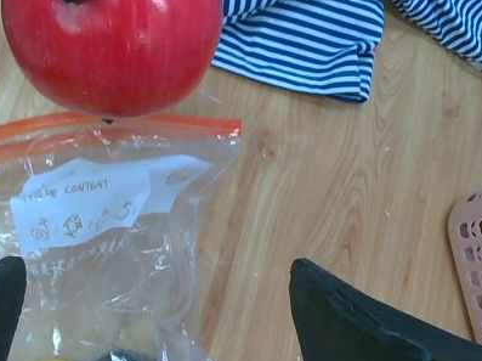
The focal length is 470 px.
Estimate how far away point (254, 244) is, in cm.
40.1
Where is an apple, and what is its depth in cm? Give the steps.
Location: (124, 51)
Opposite edges: (3, 19), (221, 19)
Size in the image = 221 - 3 = 218 px
Real size ≈ 7.1 cm
Distance = focal length * real size / size in the image = 470 * 7.1 / 218 = 15.3 cm
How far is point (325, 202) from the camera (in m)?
0.429
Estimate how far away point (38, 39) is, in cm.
14.3
